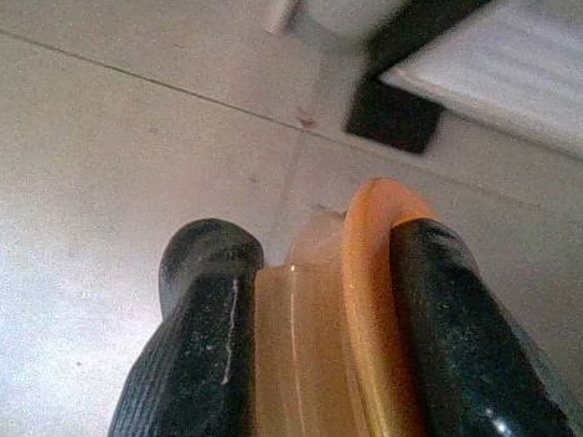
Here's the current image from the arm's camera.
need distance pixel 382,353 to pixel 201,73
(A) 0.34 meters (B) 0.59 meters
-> (B) 0.59 meters
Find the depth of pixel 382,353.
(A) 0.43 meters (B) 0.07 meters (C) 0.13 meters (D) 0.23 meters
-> (B) 0.07 meters
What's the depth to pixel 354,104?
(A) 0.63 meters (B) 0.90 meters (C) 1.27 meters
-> (A) 0.63 meters
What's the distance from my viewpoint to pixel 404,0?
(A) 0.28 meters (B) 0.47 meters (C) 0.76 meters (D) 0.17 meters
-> (B) 0.47 meters
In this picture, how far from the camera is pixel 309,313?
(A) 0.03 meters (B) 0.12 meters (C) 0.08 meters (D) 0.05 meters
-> (C) 0.08 meters
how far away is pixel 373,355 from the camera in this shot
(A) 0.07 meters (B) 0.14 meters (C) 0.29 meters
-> (A) 0.07 meters
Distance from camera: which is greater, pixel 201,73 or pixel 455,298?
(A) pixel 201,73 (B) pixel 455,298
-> (A) pixel 201,73
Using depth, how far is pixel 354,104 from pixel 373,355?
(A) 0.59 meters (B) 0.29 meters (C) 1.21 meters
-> (A) 0.59 meters
